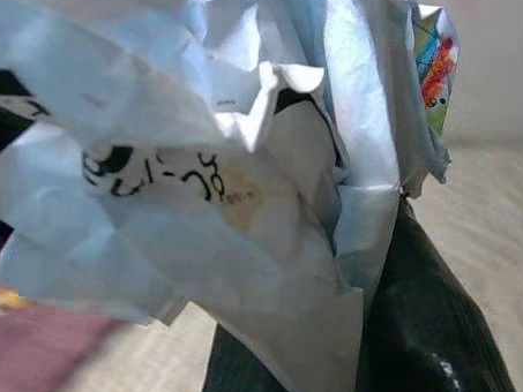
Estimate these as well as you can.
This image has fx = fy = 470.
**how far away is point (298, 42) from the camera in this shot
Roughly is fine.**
8 centimeters

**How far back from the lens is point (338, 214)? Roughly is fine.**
7 centimeters

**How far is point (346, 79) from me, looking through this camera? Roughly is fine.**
7 centimeters

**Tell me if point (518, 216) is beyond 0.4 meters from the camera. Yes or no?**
yes

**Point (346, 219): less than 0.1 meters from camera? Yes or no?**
yes

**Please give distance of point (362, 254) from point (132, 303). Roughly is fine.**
3 centimeters

